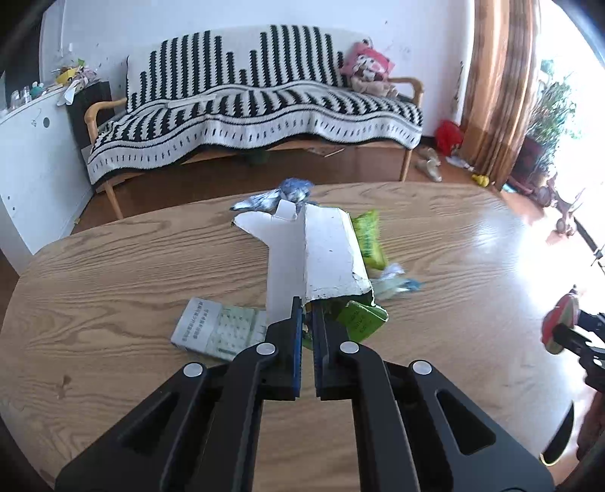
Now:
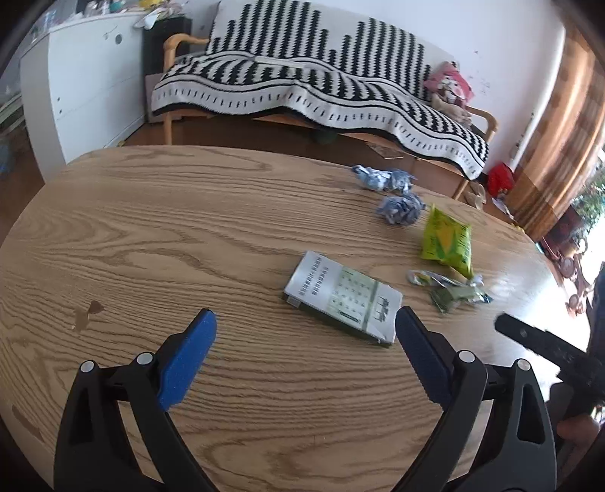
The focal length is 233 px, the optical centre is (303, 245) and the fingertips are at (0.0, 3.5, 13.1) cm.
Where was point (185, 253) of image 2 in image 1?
[111, 324]
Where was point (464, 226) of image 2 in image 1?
[360, 217]
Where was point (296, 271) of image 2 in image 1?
[180, 321]
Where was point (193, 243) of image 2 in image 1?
[115, 314]
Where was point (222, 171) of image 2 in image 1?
[132, 241]
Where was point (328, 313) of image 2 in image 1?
[208, 353]
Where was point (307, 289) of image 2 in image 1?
[189, 335]
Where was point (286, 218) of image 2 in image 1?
[182, 270]
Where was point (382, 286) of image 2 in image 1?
[262, 314]
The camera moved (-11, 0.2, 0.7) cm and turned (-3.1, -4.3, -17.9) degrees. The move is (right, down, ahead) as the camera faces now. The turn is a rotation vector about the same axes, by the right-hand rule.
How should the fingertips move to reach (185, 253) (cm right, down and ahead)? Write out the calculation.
Match in image 1: (111, 324)
Lens distortion: too large to triangulate
Depth by eye ≈ 19.8 cm
Right of the camera ≈ -11.0 cm
Down from the camera ≈ 0.8 cm
From the fingertips = (right, down, depth) - fingertips = (-11.0, 0.8, 19.8) - (0.0, 3.5, 13.1) = (-11.0, -2.7, 6.7) cm
Would closing now pinch that exact spot? no
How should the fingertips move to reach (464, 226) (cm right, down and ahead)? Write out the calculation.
Match in image 1: (360, 217)
Lens distortion: too large to triangulate
Depth by eye ≈ 23.0 cm
Right of the camera ≈ 19.4 cm
Down from the camera ≈ -2.2 cm
From the fingertips = (right, down, depth) - fingertips = (19.4, -2.2, 23.0) - (0.0, 3.5, 13.1) = (19.4, -5.7, 9.9) cm
Would closing now pinch that exact spot? no
